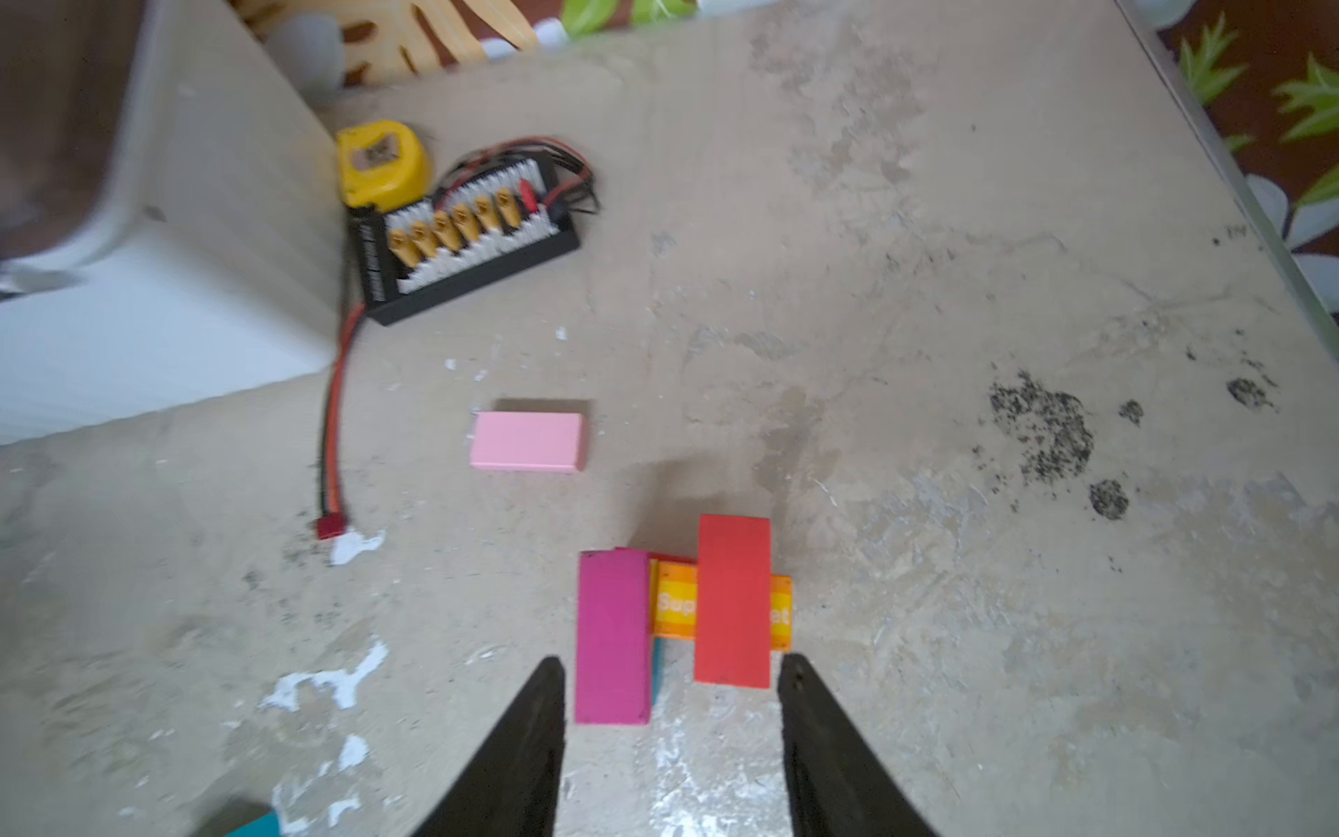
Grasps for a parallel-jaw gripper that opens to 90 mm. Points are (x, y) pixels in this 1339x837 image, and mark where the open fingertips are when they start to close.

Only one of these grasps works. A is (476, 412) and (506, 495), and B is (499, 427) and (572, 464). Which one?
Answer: A

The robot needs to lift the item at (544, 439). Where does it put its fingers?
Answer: [[530, 492], [539, 401]]

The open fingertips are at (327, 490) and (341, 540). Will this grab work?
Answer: No

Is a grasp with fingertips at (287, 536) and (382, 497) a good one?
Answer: Yes

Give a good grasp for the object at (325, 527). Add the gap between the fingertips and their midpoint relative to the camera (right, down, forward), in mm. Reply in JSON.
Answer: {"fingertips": [[309, 525], [359, 504]], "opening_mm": 30, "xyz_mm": [-192, 53, 271]}

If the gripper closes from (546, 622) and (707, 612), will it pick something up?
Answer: No

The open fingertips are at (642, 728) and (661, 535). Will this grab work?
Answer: Yes

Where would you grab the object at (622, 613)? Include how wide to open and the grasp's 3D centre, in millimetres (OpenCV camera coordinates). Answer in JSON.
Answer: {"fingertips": [[571, 638], [680, 611]], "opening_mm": 51, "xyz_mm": [-19, 89, 215]}

